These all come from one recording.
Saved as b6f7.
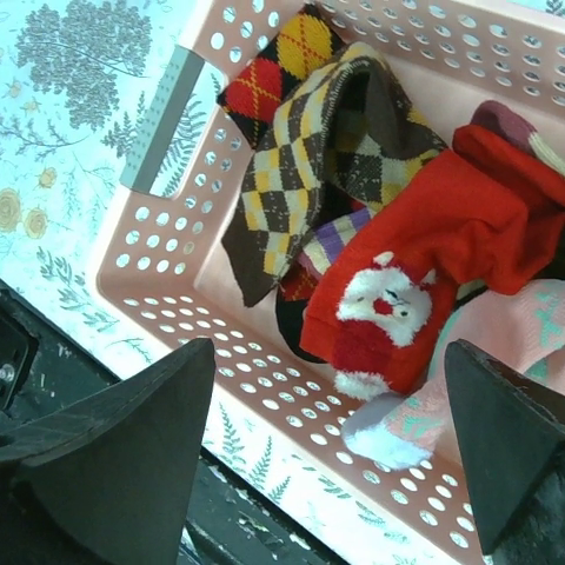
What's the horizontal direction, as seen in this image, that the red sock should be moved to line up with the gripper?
Left.

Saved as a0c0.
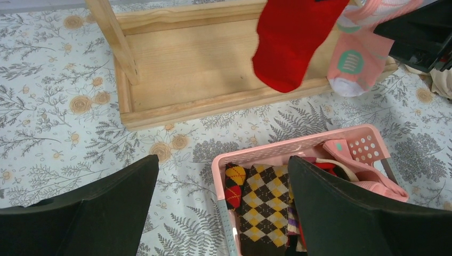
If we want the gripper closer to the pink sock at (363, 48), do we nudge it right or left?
Right.

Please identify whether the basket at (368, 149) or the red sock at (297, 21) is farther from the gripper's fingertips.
The basket.

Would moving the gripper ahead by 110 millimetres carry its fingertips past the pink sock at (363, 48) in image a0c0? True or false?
False.

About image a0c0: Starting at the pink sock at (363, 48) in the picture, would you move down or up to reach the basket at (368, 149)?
Down.

